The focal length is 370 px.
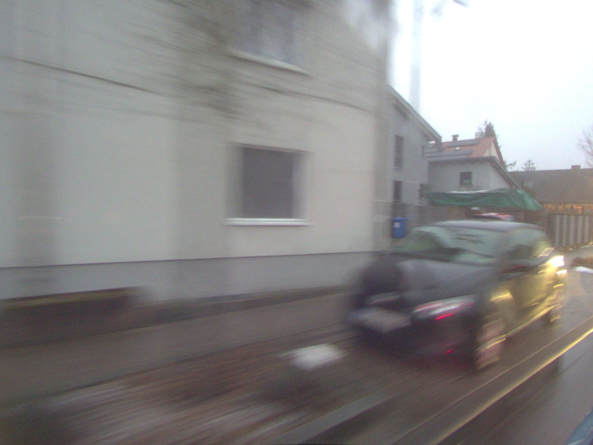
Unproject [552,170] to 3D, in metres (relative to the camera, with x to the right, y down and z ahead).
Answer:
(36.07, -7.11, 50.03)

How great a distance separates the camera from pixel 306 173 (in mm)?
7037

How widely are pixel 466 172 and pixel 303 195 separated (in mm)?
23728

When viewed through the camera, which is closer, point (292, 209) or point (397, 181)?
point (292, 209)

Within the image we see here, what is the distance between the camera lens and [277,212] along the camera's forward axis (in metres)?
6.88

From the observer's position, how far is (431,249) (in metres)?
5.65

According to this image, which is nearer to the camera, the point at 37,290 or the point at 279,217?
the point at 37,290

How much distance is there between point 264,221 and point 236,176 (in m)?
0.90

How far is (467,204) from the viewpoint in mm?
17616

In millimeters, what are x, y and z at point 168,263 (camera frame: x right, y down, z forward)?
(-2012, 619, 5889)

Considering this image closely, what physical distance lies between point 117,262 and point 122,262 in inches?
2.9

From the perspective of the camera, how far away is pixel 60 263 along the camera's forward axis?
5242 millimetres

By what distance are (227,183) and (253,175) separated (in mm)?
572

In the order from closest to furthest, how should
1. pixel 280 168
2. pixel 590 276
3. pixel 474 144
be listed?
pixel 280 168 → pixel 590 276 → pixel 474 144

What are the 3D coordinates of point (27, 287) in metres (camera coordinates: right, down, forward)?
(-3.57, 0.83, 5.08)

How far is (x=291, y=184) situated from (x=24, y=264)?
4.19 m

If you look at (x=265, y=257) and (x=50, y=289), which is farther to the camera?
(x=265, y=257)

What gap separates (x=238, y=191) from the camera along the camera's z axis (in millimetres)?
6512

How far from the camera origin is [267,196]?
678 centimetres

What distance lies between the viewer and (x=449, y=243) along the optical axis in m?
5.74

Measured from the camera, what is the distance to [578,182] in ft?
151

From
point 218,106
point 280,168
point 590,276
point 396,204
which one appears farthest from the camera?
point 396,204

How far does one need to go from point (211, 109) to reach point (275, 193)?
4.41 meters
